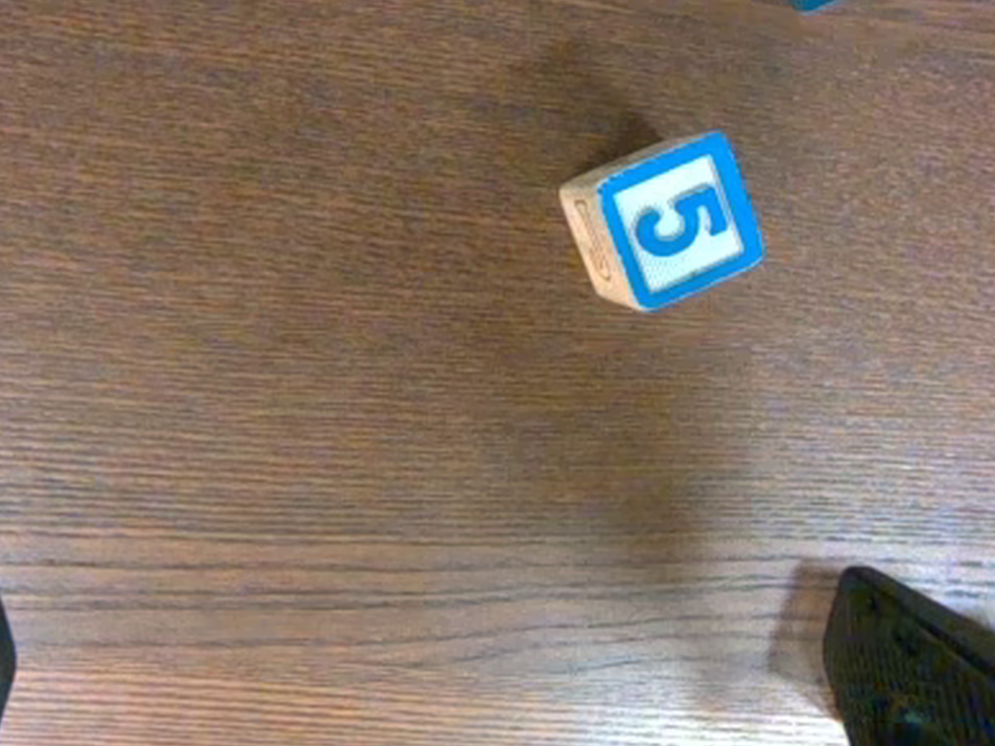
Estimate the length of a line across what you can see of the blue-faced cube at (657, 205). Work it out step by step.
Physical size ≈ 3.2 cm
Edge pixels: (636, 152), (692, 293)
Size in pixels = √((692 − 636)² + (293 − 152)²) = 152 px
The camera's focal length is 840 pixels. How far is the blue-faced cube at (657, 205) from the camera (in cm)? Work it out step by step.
Depth = focal length × physical size / size in pixels = 840 × 3.2 / 152 = 17.7 cm
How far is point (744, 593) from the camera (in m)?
0.222
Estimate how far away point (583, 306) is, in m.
0.208
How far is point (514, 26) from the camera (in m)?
0.197
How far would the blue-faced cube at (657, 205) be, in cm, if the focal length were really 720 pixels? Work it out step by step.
Depth = focal length × physical size / size in pixels = 720 × 3.2 / 152 = 15.2 cm
